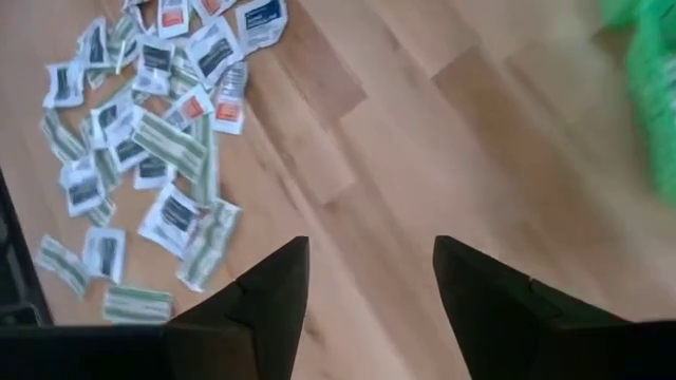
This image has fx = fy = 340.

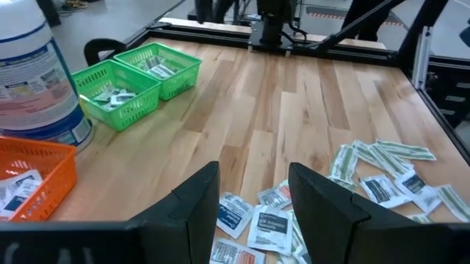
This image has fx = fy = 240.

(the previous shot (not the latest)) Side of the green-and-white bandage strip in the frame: left.
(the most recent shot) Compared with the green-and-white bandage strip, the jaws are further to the left in the image.
